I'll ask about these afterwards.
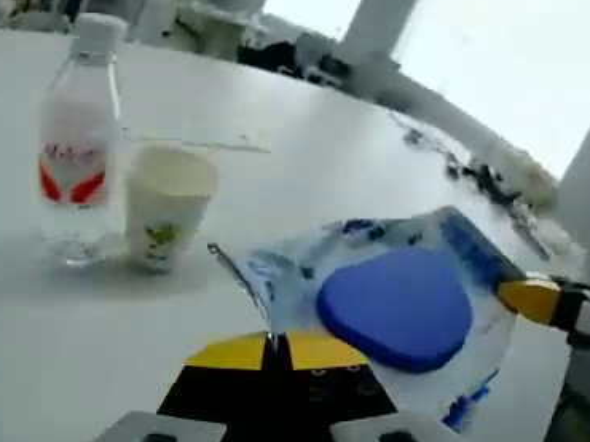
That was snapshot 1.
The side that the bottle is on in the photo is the left.
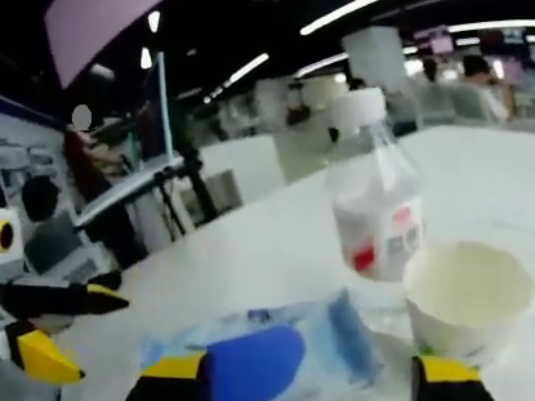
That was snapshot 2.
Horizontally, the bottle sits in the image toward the right.
